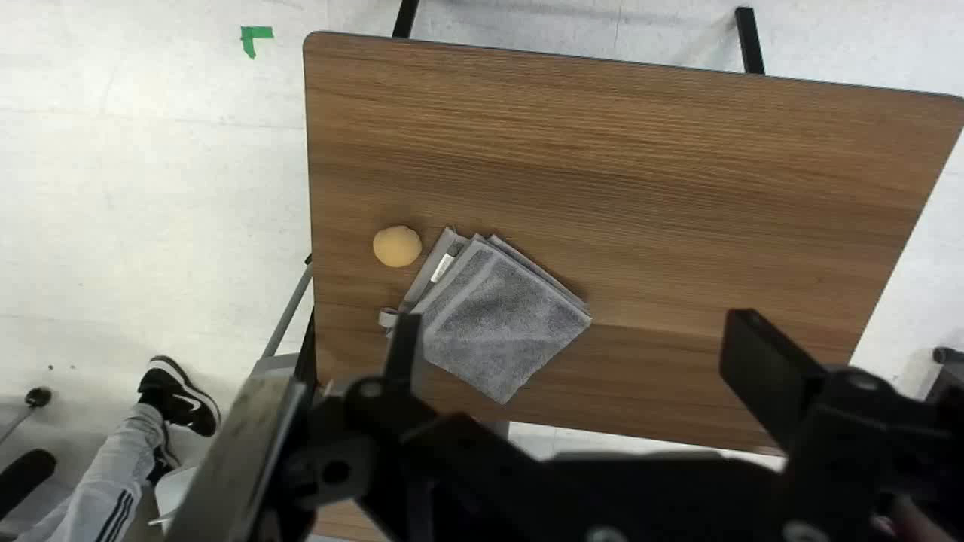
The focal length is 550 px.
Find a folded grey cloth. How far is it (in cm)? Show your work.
Pixel: (500, 316)
Edge pixels: (439, 279), (546, 363)
Apparent size = sqrt((546 - 439)^2 + (363 - 279)^2) = 136 px
Physical size ≈ 16.5 cm
Depth = focal length * physical size / apparent size = 550 * 16.5 / 136 = 66.7 cm
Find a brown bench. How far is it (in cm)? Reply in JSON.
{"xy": [639, 173], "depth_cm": 55.8}
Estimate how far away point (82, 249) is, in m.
1.52
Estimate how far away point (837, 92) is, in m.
0.50
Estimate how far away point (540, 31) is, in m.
1.14
